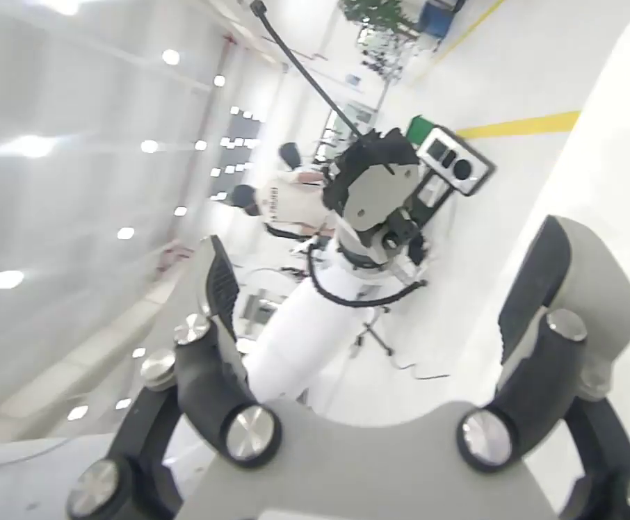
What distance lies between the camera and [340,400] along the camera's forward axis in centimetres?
344.6

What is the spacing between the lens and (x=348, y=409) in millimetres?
3096

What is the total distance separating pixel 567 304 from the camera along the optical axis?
0.068 metres

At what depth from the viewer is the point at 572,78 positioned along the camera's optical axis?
123.3 centimetres

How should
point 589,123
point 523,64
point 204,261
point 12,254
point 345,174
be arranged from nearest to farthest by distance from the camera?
point 204,261 < point 345,174 < point 589,123 < point 523,64 < point 12,254

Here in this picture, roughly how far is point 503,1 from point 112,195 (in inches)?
220.06

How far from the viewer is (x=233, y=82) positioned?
20.685ft

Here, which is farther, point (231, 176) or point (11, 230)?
point (231, 176)

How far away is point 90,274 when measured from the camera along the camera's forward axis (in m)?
5.223

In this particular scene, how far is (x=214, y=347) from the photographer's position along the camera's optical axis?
84mm

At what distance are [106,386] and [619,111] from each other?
6.494 m

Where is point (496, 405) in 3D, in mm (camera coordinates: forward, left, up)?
(63, -37, -30)

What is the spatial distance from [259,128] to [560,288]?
7.190 metres

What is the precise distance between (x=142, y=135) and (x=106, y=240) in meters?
1.645

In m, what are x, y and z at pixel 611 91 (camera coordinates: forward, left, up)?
(0.282, -0.346, 0.196)

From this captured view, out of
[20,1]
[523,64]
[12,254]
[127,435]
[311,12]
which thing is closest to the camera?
[127,435]

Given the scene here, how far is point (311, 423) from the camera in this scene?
67 mm

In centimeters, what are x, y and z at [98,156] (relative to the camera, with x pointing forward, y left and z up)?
(458.2, 282.1, 143.3)

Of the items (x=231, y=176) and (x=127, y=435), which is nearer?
(x=127, y=435)

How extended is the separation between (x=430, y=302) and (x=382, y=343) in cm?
63.9

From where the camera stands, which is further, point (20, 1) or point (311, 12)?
point (311, 12)

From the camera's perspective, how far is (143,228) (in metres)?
5.846

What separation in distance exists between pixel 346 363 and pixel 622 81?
12.165 ft
